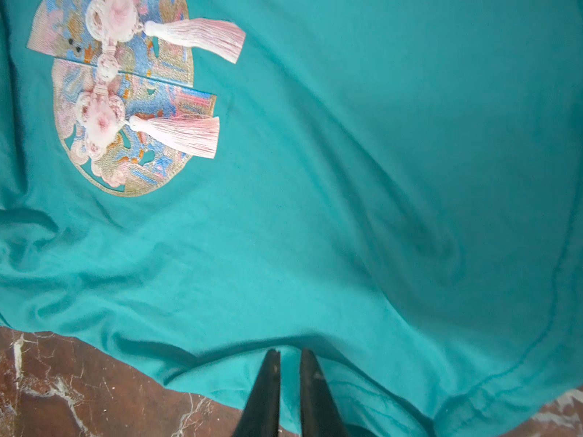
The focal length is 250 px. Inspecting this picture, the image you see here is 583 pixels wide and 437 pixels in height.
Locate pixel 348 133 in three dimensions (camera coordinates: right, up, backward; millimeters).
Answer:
(31, 44, -135)

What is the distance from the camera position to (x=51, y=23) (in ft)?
0.602

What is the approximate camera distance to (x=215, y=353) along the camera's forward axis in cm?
16.6

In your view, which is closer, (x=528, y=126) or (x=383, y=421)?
(x=528, y=126)

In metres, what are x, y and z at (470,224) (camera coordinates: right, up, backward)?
(0.090, -0.003, -0.124)

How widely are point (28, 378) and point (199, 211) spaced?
0.800 ft

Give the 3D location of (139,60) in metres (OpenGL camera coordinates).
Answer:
(-0.105, 0.102, -0.167)

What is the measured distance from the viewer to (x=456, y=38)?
12.0cm

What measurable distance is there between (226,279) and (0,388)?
28.5 cm

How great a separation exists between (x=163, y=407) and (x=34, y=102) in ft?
0.811

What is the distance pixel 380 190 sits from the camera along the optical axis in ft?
0.437

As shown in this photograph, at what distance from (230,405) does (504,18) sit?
25.3cm

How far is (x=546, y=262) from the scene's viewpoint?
0.118m

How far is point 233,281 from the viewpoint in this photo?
6.23 inches

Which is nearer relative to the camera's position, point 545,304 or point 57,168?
point 545,304

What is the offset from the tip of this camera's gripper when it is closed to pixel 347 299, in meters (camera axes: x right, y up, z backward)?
(0.033, 0.008, -0.045)

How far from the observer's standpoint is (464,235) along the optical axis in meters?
0.125

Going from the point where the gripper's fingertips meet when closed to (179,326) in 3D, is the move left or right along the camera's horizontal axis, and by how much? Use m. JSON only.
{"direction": "left", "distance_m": 0.077}

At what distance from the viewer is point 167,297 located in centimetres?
17.2

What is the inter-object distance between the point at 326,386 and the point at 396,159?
0.105 metres

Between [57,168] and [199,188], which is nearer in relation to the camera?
[199,188]

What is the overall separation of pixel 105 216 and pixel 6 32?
168 millimetres

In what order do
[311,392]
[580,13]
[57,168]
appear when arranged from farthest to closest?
[57,168] → [580,13] → [311,392]

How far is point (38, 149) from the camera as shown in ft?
0.640

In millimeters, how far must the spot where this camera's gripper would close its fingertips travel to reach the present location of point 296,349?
59

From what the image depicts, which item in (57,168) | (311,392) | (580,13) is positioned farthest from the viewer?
(57,168)

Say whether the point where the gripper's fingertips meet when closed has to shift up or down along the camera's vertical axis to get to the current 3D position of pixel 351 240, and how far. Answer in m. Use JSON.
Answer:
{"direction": "up", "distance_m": 0.039}
